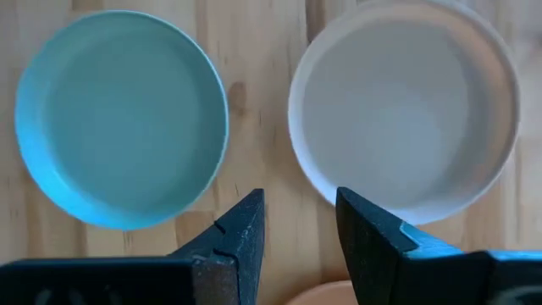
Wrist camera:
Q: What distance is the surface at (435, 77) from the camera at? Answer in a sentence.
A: The surface at (435, 77) lies at roughly 0.238 meters from the camera.
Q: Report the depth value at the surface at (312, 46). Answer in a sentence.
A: The distance from the camera to the surface at (312, 46) is 0.233 meters.
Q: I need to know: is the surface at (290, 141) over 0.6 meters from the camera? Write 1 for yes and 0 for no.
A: 0
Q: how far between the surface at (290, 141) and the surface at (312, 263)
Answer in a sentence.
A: The distance separating the surface at (290, 141) and the surface at (312, 263) is roughly 0.113 meters.
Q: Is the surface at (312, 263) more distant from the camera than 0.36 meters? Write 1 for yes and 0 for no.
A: 0
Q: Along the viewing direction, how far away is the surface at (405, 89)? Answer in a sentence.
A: From where the picture was taken, the surface at (405, 89) is about 0.239 meters away.
